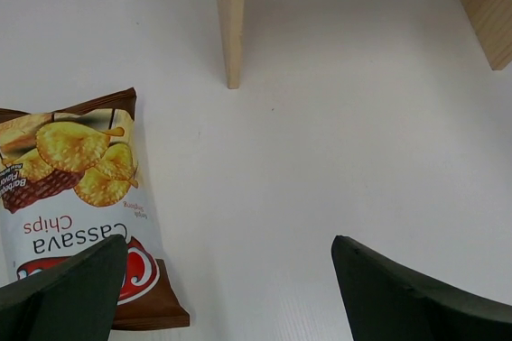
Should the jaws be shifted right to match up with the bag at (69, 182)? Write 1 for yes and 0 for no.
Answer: 0
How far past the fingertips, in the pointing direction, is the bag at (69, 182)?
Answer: Still 0.150m.
